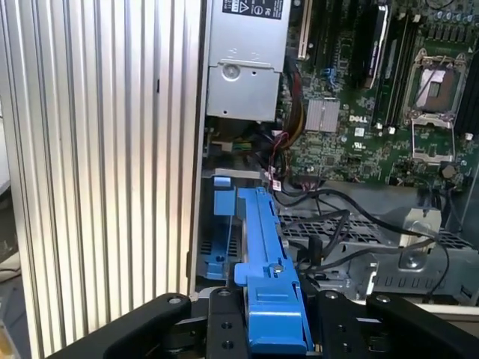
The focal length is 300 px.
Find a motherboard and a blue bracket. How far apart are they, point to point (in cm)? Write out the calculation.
Motherboard: at (403, 121), depth ≈ 42.8 cm
Blue bracket: at (278, 328), depth ≈ 10.1 cm
Gap across the image ≈ 26.5 cm
Depth gap = 42.8 - 10.1 = 32.7 cm
Distance = sqrt(gap across the image^2 + depth gap^2) = sqrt(26.5^2 + 32.7^2) = 42.1 cm
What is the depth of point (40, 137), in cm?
45.5
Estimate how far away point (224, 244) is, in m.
0.382
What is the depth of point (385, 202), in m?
0.475
